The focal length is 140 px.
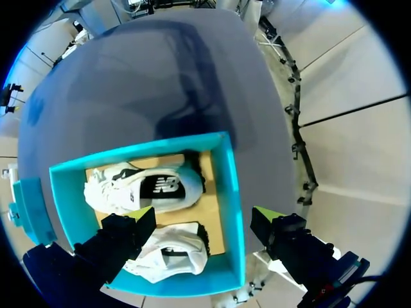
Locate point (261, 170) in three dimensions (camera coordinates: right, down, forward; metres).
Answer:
(0.147, 0.034, 0.327)

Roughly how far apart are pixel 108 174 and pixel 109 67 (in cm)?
35.4

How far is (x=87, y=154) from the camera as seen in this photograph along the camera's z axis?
281 millimetres

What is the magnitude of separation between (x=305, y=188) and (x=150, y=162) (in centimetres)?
152.2

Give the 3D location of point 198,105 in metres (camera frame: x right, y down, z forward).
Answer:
(-0.016, -0.126, 0.316)

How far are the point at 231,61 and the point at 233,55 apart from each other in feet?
0.126

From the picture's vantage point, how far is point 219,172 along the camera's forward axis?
248mm

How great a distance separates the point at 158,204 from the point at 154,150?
11.2cm

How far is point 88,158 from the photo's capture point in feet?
0.508

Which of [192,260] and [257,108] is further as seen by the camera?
[257,108]

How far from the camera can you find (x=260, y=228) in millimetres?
84

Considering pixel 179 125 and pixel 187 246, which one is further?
pixel 179 125

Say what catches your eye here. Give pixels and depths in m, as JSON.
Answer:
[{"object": "shoebox", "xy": [231, 193], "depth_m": 0.182}]

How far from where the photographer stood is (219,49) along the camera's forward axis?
328 millimetres

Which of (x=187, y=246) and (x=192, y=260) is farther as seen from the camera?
(x=187, y=246)

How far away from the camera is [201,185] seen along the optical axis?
21.5 cm

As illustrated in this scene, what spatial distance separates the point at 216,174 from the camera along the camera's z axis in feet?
0.901

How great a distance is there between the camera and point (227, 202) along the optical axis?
21.7 centimetres
